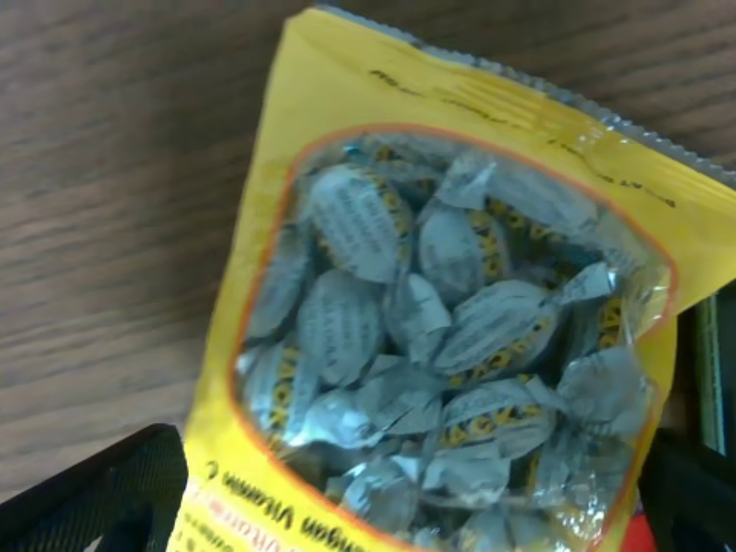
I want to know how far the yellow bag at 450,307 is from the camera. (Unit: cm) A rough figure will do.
10 centimeters
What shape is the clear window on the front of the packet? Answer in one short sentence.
The clear window is a rounded, roughly oval shape.
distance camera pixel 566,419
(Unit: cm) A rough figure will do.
9 centimeters
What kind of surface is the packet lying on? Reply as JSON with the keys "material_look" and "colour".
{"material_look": "wood grain", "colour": "brown"}
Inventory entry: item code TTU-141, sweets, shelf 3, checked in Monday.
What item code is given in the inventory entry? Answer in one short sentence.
The item code is TTU-141.
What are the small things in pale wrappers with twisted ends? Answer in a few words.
Individually wrapped candies
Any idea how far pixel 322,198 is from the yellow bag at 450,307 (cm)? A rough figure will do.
3 centimeters
